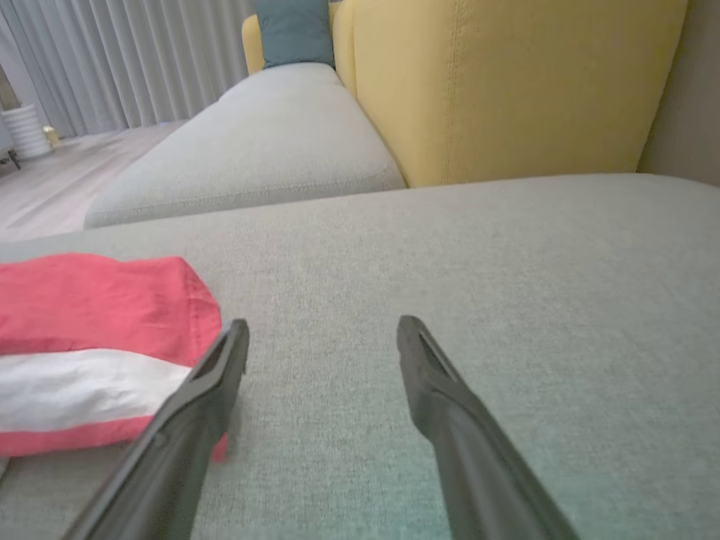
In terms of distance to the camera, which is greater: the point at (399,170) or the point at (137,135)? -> point at (137,135)
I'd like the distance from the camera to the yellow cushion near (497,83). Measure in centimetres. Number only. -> 49.0
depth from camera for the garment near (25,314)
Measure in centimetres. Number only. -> 15.9
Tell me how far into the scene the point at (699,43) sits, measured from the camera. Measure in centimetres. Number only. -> 48.8
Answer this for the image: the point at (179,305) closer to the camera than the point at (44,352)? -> No.
